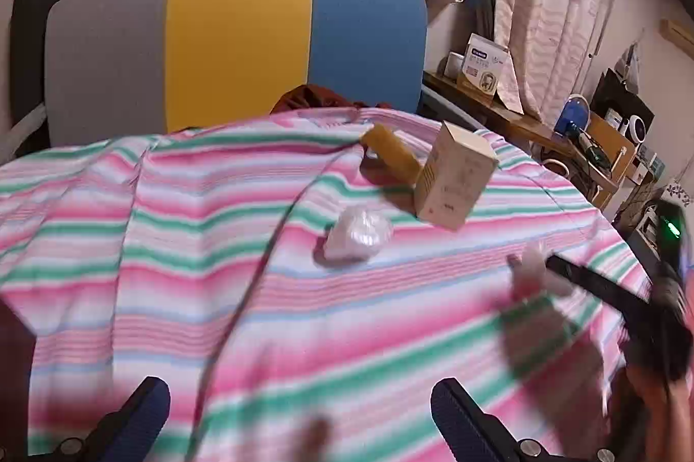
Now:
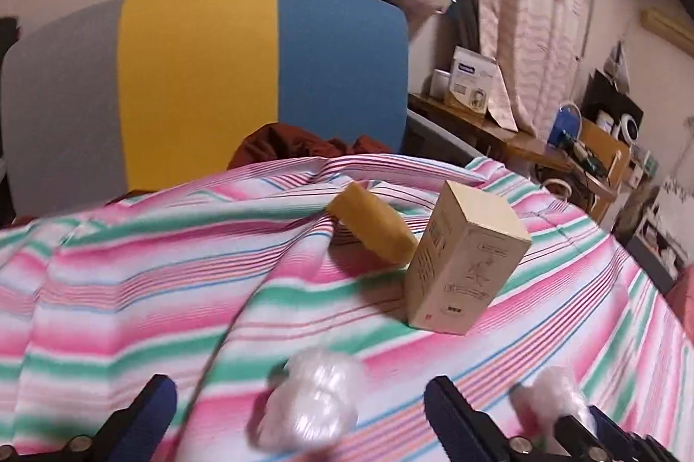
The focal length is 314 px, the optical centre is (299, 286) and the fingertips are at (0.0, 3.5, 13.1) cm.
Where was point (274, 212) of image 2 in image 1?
[321, 138]
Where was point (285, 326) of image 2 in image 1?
[334, 203]
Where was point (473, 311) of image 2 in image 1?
[462, 210]
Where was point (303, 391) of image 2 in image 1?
[356, 218]
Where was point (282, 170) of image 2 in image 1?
[322, 115]
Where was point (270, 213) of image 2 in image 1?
[318, 138]
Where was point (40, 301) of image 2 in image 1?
[138, 182]
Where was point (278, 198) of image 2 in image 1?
[322, 130]
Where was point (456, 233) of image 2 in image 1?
[448, 150]
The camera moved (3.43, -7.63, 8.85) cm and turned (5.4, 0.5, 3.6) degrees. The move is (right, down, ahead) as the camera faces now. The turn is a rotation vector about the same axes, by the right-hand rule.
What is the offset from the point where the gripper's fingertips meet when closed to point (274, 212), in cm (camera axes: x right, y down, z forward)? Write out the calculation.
Same point in image 1: (321, 138)
Lens distortion: too large to triangulate
Estimated depth ≈ 25.1 cm
Right of the camera ≈ -2.0 cm
Down from the camera ≈ -6.1 cm
From the fingertips = (right, down, depth) − fingertips = (-2.0, -6.1, 25.1) − (0.0, 3.5, 13.1) = (-2.0, -9.6, 12.0) cm
Between the fingers? no
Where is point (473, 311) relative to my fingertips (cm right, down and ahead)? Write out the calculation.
Same point in image 1: (462, 210)
Lens distortion: too large to triangulate
Estimated depth ≈ 19.4 cm
Right of the camera ≈ 12.1 cm
Down from the camera ≈ 1.7 cm
From the fingertips = (right, down, depth) − fingertips = (12.1, 1.7, 19.4) − (0.0, 3.5, 13.1) = (12.1, -1.8, 6.3) cm
Between the fingers? no
